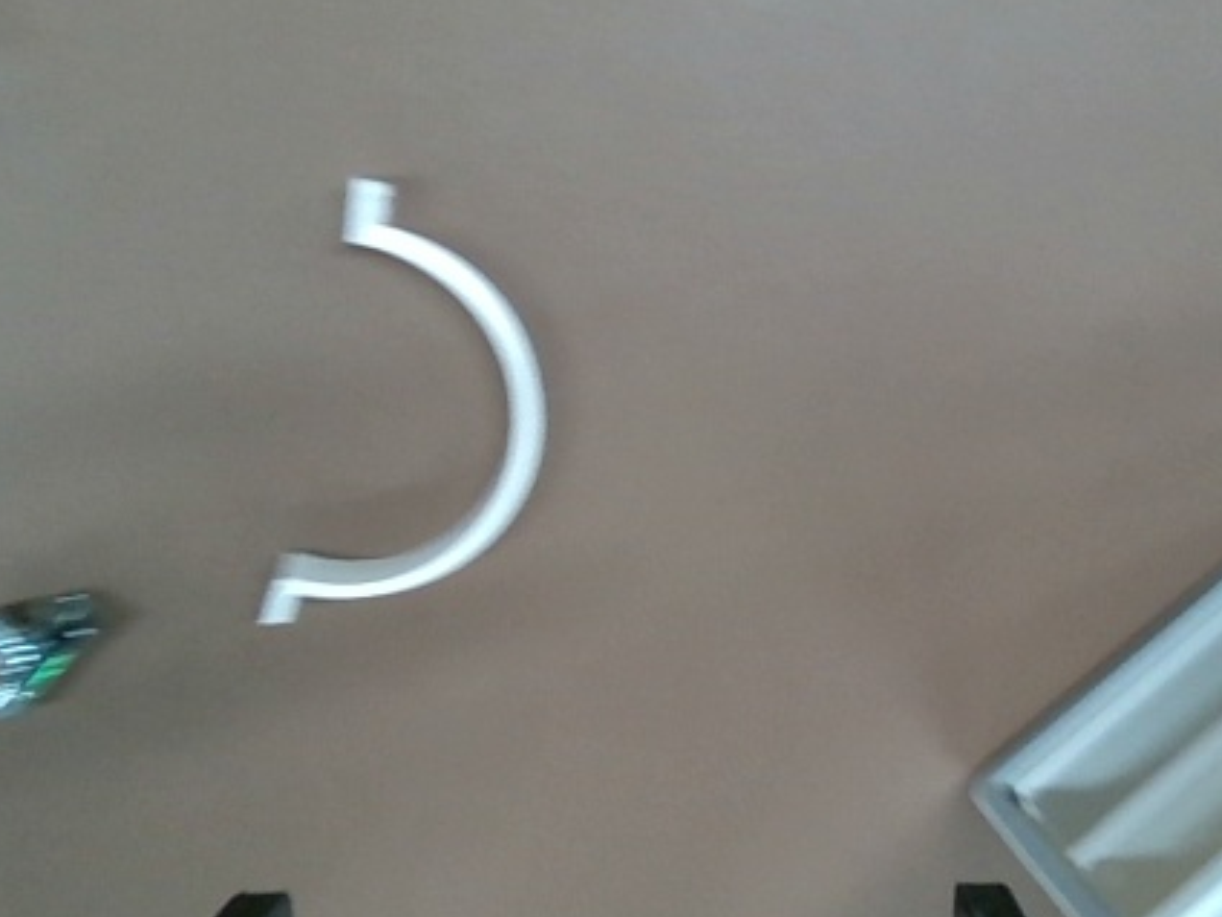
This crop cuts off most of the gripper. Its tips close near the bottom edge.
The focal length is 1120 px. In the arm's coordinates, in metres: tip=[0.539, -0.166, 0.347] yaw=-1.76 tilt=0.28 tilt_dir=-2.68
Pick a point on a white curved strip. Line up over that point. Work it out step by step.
White curved strip: at (304, 578)
Going straight down, the gripper lands at: (538, 402)
Offset right in the image: about -0.107 m
Offset up in the image: about -0.073 m
Image right, in the arm's axes = (cos(yaw), sin(yaw)) = (cos(-1.76), sin(-1.76)) = (-0.188, -0.982)
Image up, in the arm's axes = (-sin(yaw), cos(yaw)) = (0.982, -0.188)
Move = offset right * image right + offset up * image up = -0.107 * (-0.188, -0.982) + (-0.073) * (0.982, -0.188) = (-0.052, 0.119) m
Target = tip + move = (0.539, -0.166) + (-0.052, 0.119) = (0.487, -0.047) m
Distance to move = sqrt((-0.052)^2 + 0.119^2) = 0.130 m
Lined up before moving (within 0.02 m)? 0.130 >= 0.02, so no
